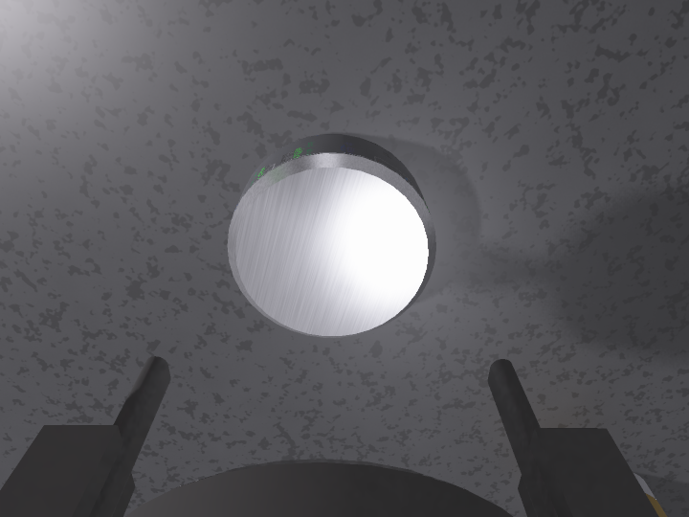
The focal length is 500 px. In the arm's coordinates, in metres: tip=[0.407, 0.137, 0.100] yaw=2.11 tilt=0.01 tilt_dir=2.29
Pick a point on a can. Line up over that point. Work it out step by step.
Can: at (331, 237)
Where the gripper would land: (331, 260)
Gap right in the picture ≈ 0.000 m
Gap up in the picture ≈ 0.010 m
Picture right, in the arm's axes = (cos(yaw), sin(yaw)) = (cos(2.11), sin(2.11)) = (-0.513, 0.858)
Picture up, in the arm's axes = (-sin(yaw), cos(yaw)) = (-0.858, -0.513)
Move = gap right × picture right + gap up × picture up = 0.000 × (-0.513, 0.858) + 0.010 × (-0.858, -0.513) = (-0.009, -0.005) m
Target = tip + move = (0.407, 0.137) + (-0.009, -0.005) = (0.398, 0.132) m
Distance to move = √((-0.009)² + (-0.005)²) = 0.010 m
Lined up to begin with (within 0.02 m)? 0.010 < 0.02, so yes
